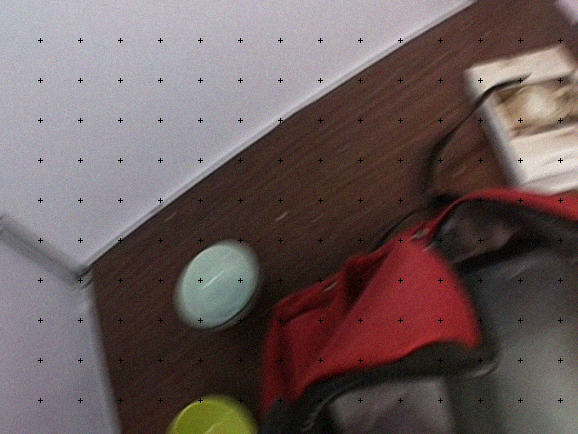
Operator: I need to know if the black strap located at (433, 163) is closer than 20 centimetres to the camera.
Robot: no
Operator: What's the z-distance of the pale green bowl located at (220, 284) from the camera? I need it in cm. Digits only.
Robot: 51.9
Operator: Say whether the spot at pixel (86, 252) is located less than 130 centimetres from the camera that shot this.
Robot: yes
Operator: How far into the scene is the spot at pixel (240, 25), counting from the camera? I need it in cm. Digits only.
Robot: 57.3
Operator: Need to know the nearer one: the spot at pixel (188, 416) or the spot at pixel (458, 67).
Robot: spot at pixel (188, 416)
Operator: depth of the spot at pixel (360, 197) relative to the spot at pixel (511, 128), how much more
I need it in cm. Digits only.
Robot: 8.9
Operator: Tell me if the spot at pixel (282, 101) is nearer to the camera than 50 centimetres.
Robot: no
